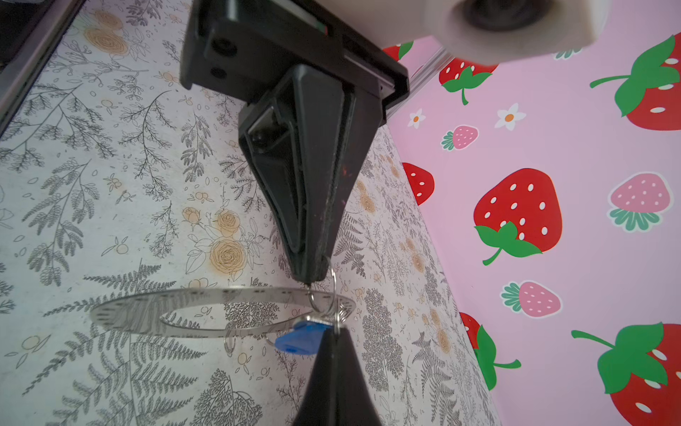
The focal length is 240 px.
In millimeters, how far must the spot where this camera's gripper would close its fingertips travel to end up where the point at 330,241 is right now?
38

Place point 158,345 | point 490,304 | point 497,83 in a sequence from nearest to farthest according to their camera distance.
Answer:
point 158,345, point 490,304, point 497,83

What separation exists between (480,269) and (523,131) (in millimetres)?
321

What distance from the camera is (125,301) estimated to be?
19.1 centimetres

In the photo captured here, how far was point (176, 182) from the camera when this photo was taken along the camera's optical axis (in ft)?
0.881

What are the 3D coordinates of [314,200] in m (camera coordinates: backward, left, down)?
(-0.096, 0.009, -0.003)

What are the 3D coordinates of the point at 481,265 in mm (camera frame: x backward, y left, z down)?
(-572, -348, 131)

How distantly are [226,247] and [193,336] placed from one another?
8.7 centimetres

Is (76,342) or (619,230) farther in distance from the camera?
(619,230)

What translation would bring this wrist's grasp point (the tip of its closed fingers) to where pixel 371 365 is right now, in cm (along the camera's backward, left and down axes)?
(-23.1, -4.8, 15.1)

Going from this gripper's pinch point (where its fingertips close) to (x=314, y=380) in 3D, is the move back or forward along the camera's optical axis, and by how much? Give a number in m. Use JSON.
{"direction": "back", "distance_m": 0.026}

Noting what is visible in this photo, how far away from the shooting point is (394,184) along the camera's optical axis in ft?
2.108

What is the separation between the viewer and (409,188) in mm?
703

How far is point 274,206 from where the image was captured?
125 mm

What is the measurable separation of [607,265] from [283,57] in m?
0.630

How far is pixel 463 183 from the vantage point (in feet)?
2.104

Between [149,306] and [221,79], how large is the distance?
19.6 centimetres

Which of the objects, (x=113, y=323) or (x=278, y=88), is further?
(x=113, y=323)

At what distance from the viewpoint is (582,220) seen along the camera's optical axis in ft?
1.519

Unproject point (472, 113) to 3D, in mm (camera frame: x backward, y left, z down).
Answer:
(-656, -375, -242)

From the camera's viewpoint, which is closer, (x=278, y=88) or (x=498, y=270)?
(x=278, y=88)

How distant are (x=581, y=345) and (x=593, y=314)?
58 millimetres

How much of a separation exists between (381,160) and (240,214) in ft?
1.491

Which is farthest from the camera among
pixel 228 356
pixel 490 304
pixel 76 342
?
pixel 490 304

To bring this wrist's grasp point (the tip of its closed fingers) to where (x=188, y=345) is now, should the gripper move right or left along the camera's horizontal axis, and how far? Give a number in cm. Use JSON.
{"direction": "left", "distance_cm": 12.9}

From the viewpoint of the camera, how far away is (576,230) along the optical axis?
1.527 ft

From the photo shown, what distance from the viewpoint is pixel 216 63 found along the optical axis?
0.084m
